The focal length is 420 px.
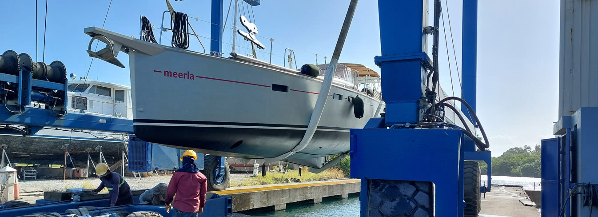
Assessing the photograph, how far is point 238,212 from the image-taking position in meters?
11.5

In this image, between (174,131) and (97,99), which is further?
(97,99)

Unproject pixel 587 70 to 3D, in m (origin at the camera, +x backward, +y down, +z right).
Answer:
(-4.42, -0.41, 3.07)

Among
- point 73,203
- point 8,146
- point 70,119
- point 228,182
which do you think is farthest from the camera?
point 8,146

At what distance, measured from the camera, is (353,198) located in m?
18.8

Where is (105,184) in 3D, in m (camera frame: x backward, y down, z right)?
(-6.23, 1.14, -2.91)

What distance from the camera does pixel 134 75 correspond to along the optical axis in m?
6.27

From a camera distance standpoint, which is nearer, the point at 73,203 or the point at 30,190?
the point at 73,203

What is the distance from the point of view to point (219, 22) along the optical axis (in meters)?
10.8

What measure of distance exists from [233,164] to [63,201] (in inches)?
703

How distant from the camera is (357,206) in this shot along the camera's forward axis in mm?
16438

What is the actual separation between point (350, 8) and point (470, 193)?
3.61m

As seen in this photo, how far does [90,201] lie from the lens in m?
6.49

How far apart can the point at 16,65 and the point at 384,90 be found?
18.2 feet

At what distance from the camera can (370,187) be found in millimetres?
3609

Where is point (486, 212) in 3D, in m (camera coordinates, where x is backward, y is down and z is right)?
(-7.55, 1.89, 3.42)

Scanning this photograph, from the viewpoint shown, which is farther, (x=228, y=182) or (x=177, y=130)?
(x=228, y=182)

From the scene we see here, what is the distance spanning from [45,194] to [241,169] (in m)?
16.9

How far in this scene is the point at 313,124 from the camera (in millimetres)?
7672

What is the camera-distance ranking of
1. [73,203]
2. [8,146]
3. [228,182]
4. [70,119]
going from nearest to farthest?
[73,203]
[70,119]
[228,182]
[8,146]

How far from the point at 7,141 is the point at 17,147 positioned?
0.59 meters

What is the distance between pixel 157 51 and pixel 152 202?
2335 millimetres

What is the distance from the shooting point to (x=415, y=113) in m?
4.04
